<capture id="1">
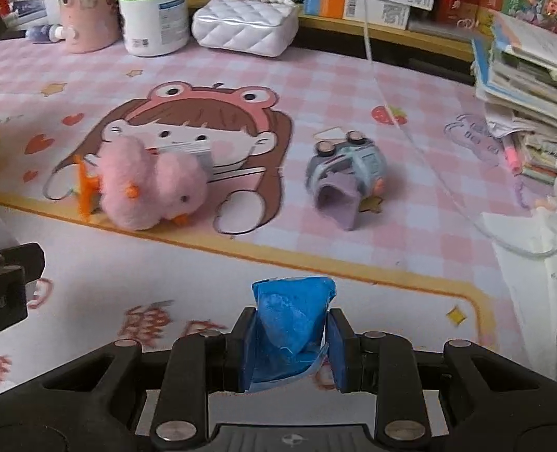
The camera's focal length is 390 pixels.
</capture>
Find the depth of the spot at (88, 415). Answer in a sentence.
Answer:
By my estimate, the spot at (88, 415) is 2.2 inches from the camera.
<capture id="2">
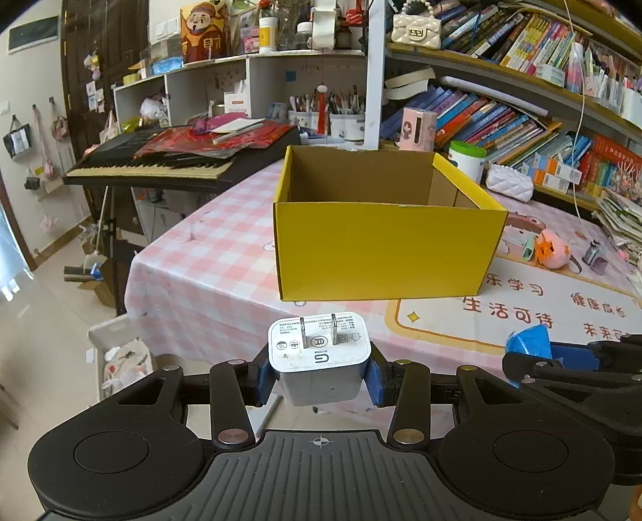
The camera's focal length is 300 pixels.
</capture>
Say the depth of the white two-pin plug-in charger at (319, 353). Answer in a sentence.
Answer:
The depth of the white two-pin plug-in charger at (319, 353) is 4.7 inches.
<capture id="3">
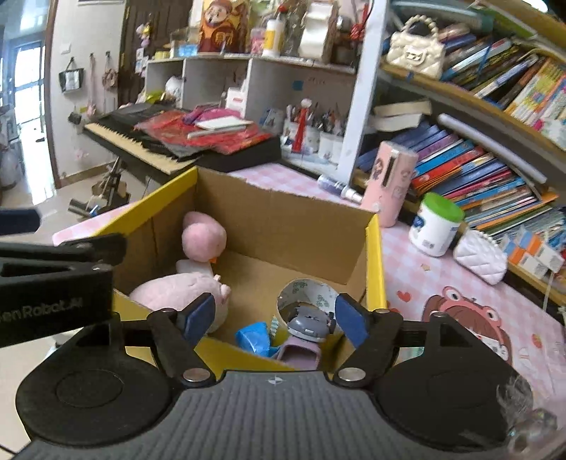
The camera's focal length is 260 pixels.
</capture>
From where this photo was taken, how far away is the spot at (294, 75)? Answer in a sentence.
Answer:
The range from the camera to the spot at (294, 75) is 35.2 inches.
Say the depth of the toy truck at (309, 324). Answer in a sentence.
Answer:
From where the picture was taken, the toy truck at (309, 324) is about 8.5 inches away.
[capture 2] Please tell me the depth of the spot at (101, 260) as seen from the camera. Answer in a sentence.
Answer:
The spot at (101, 260) has a depth from the camera of 46.6 inches.
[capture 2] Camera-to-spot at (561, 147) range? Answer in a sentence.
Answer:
The spot at (561, 147) appears at a camera distance of 23.5 inches.
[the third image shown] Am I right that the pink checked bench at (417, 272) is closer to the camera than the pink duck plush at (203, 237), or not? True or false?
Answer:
False
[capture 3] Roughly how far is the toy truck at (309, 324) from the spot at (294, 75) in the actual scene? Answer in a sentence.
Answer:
The distance of the toy truck at (309, 324) from the spot at (294, 75) is about 38.4 inches.
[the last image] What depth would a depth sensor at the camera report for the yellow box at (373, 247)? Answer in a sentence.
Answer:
In camera coordinates, the yellow box at (373, 247) has a depth of 9.9 inches.
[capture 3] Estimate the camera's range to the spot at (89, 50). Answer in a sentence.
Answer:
The range from the camera to the spot at (89, 50) is 57.2 inches.
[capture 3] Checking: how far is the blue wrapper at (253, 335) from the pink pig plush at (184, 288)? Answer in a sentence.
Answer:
The blue wrapper at (253, 335) and the pink pig plush at (184, 288) are 3.2 inches apart.
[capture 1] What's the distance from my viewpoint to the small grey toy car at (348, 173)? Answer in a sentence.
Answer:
The z-distance from the camera to the small grey toy car at (348, 173) is 10.7 inches.
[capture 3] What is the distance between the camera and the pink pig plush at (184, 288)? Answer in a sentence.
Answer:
The pink pig plush at (184, 288) has a depth from the camera of 8.7 inches.
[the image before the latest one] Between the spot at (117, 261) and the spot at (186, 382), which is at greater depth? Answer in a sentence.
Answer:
Of the spot at (117, 261) and the spot at (186, 382), the one with the larger depth is the spot at (117, 261).
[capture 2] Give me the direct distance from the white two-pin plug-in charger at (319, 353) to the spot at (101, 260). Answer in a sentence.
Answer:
Going straight from the white two-pin plug-in charger at (319, 353) to the spot at (101, 260) covers 60.1 inches.
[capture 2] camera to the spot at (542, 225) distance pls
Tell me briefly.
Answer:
The depth at the spot at (542, 225) is 20.7 inches.
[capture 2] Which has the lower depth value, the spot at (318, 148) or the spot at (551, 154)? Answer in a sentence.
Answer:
Looking at the spot at (318, 148) and the spot at (551, 154), the camera sits closer to the spot at (318, 148).
